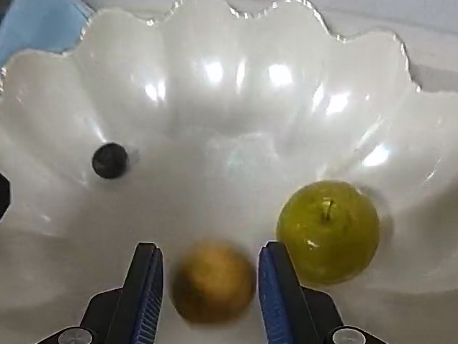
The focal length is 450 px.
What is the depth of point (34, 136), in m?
0.255
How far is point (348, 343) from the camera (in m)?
0.075
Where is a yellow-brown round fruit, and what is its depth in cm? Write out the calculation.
Location: (213, 285)
Edges: (172, 282), (255, 282)
Size in the image = 255 - 172 = 83 px
True size ≈ 2.2 cm
Distance = focal length × true size / size in the image = 450 × 2.2 / 83 = 11.9 cm
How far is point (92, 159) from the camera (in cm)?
26.8
